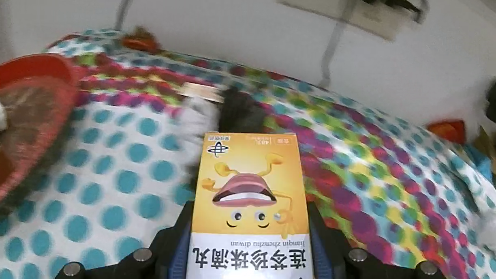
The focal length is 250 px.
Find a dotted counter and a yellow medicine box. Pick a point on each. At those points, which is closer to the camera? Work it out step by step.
Dotted counter: at (100, 217), depth ≈ 17.6 cm
Yellow medicine box: at (250, 217), depth ≈ 10.2 cm
Depths: 10.2 < 17.6
Answer: yellow medicine box
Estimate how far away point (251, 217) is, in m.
0.102
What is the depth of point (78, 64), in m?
0.313
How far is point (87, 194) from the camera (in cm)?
18.7
